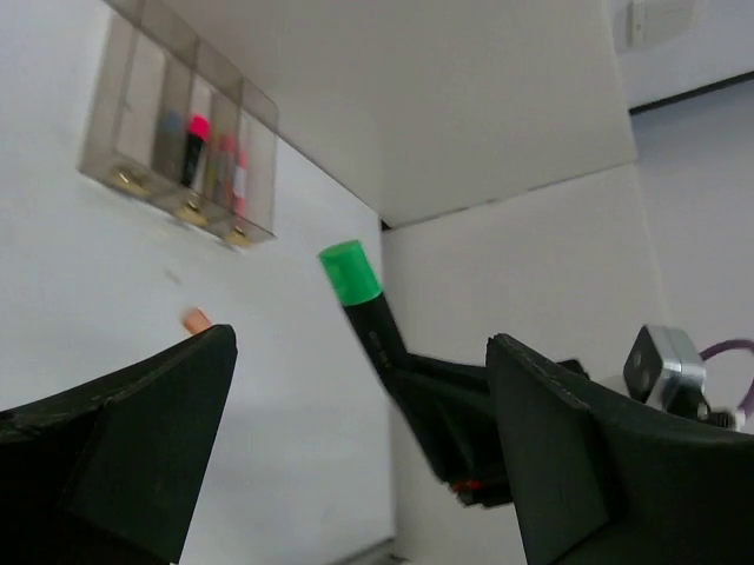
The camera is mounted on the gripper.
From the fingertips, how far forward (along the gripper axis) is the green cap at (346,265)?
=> 7.5 centimetres
